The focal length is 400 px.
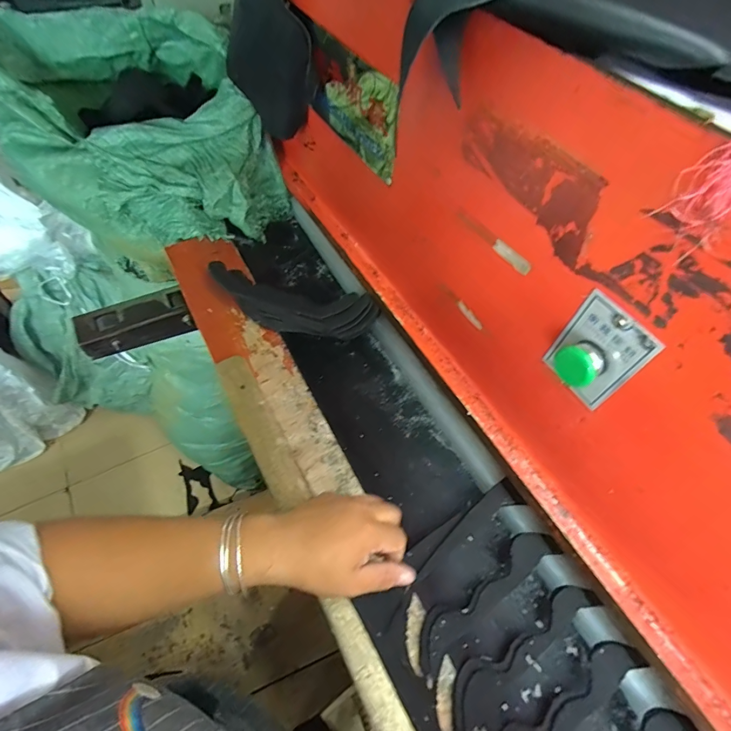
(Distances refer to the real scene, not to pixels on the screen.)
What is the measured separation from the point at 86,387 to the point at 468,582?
1.394m

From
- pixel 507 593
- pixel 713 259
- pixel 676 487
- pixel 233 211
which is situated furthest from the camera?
pixel 233 211

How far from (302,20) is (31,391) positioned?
4.270 ft

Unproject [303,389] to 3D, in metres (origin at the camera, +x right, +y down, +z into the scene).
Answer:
(-0.089, 0.034, 0.571)

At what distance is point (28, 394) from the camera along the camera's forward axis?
1242 mm

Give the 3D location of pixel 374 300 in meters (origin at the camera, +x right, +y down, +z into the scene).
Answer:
(0.013, -0.097, 0.602)

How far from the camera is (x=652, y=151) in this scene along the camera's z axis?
0.747 feet

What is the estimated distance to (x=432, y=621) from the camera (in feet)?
1.350

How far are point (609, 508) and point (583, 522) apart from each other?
0.044m

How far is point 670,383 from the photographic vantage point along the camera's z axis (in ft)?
0.891

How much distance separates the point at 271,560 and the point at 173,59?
31.98 inches

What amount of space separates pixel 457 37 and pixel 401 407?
41.6 cm

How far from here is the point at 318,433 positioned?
53.2 centimetres

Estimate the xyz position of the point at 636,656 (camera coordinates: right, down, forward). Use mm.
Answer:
(265, 285, 392)

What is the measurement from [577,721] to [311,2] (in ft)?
2.626

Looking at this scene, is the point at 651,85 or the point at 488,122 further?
the point at 488,122

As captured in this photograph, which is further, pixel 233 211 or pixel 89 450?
pixel 89 450

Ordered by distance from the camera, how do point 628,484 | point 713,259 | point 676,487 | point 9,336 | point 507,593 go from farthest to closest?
point 9,336 > point 507,593 > point 628,484 > point 676,487 > point 713,259

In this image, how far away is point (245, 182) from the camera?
68.0 cm

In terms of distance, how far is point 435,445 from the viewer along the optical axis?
0.553 m

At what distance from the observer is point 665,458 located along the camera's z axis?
11.92 inches

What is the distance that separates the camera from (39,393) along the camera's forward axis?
1.256 metres

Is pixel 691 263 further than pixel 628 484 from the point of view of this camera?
No
